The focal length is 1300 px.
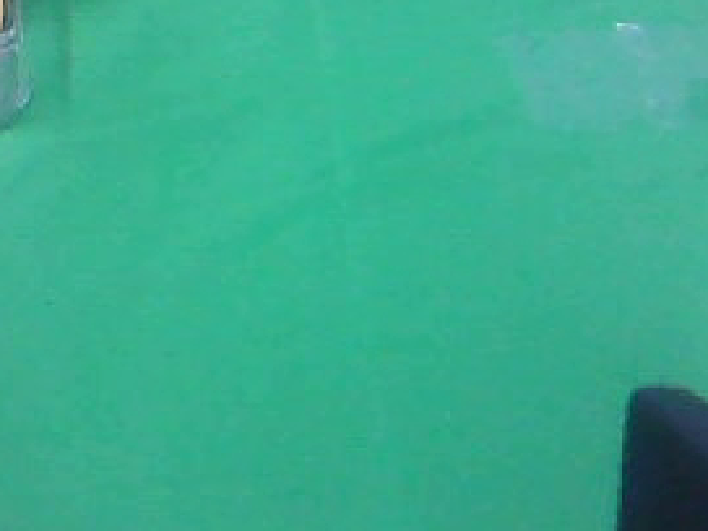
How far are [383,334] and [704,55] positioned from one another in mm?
177

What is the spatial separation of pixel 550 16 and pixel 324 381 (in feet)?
0.60

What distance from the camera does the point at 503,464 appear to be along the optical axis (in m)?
0.39

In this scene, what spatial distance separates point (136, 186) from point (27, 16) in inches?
3.60

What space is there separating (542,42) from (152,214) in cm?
16.6

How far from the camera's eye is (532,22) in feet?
1.64

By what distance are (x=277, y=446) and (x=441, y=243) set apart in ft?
0.30

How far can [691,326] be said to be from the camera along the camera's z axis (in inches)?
16.78

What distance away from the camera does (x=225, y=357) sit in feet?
1.31

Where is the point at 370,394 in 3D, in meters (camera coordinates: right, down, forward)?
(0.005, 0.039, 0.400)

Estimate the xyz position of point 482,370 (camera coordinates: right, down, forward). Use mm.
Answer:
(39, 32, 409)

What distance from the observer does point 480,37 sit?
49.0 cm

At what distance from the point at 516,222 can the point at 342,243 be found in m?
0.06

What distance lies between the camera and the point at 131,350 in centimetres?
39.9

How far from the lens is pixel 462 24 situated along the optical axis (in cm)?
49.4

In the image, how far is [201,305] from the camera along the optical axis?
0.41 metres

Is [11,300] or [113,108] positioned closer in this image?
[11,300]

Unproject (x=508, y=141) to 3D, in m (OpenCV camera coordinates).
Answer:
(0.054, -0.044, 0.463)

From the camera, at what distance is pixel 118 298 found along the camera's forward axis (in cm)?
40.9

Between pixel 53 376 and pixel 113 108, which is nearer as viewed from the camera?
pixel 53 376

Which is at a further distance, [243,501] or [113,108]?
[113,108]
